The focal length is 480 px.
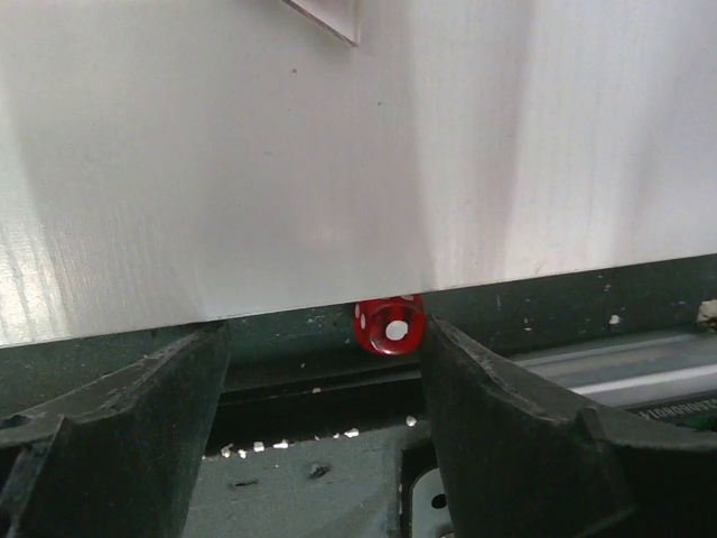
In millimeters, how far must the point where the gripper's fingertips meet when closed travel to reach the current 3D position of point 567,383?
92

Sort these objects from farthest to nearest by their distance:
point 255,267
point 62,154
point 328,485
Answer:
point 328,485, point 255,267, point 62,154

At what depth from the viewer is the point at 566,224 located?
14.0cm

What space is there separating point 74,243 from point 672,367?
0.646ft

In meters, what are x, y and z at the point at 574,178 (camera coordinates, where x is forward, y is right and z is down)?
(0.135, 0.058, -0.024)

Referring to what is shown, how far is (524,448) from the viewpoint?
2.96 inches

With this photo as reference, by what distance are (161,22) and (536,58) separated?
0.286 feet

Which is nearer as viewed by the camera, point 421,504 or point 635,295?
point 421,504

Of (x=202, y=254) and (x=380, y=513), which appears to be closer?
(x=202, y=254)

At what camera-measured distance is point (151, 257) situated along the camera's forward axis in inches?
4.47

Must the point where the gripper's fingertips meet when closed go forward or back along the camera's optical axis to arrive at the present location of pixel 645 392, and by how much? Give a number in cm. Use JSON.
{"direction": "forward", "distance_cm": 2.4}

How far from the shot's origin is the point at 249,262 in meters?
0.120

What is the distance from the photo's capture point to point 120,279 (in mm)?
113

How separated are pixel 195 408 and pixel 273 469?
3.5 centimetres

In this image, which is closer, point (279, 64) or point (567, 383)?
point (279, 64)

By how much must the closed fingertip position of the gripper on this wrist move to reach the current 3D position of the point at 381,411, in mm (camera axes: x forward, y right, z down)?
(4, 21, 28)

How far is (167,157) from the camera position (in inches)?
4.19

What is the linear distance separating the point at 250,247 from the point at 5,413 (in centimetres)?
9.0

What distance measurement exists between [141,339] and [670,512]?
117 mm

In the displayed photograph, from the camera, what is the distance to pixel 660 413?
6.67 inches

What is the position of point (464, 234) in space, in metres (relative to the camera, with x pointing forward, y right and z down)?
(0.133, 0.028, -0.009)

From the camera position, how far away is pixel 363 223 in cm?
12.4

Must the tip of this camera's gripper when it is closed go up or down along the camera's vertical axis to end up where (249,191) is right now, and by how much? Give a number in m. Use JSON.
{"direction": "up", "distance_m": 0.036}

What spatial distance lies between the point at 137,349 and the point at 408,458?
8.8 centimetres

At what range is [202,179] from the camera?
0.110 meters

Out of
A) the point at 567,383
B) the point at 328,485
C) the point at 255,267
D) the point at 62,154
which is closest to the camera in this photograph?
the point at 62,154

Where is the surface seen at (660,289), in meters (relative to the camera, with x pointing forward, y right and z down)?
(0.180, 0.107, 0.007)
